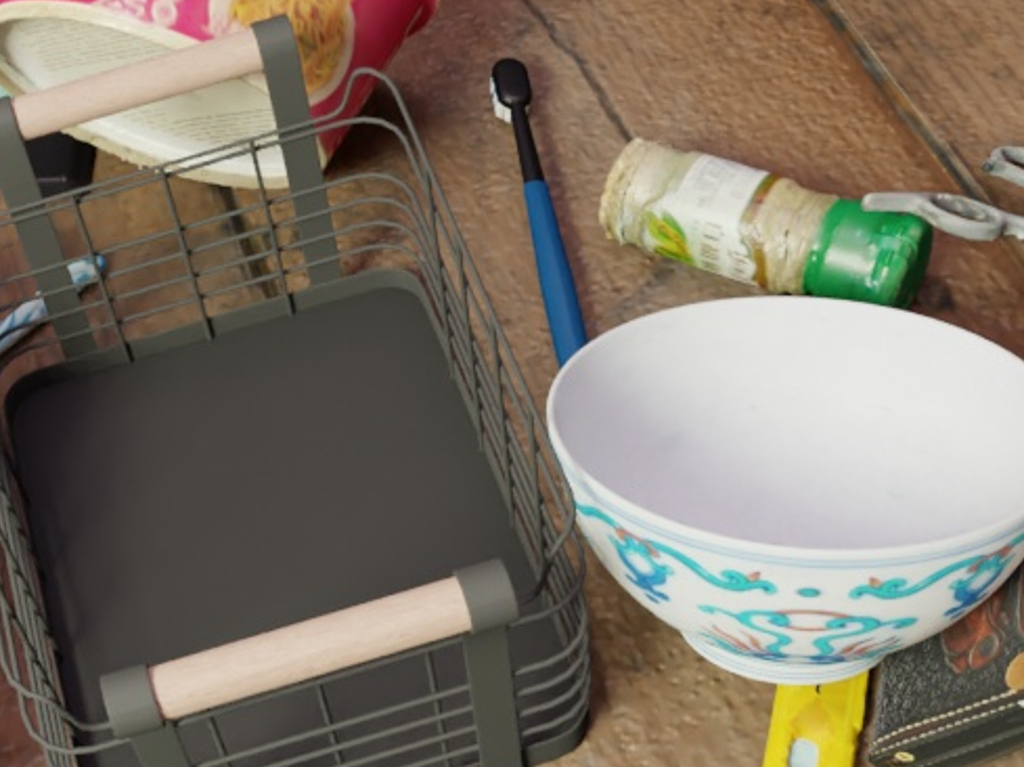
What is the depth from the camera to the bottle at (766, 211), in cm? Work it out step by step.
Edges: (604, 182), (923, 278)
Real span across the line of sight ≈ 11.7 cm
Span in pixels = √((923 - 604)² + (278 - 182)²) = 333 px
Focal length ≈ 1920 px
Depth = focal length × real span / span in pixels = 1920 × 11.7 / 333 = 67.5 cm
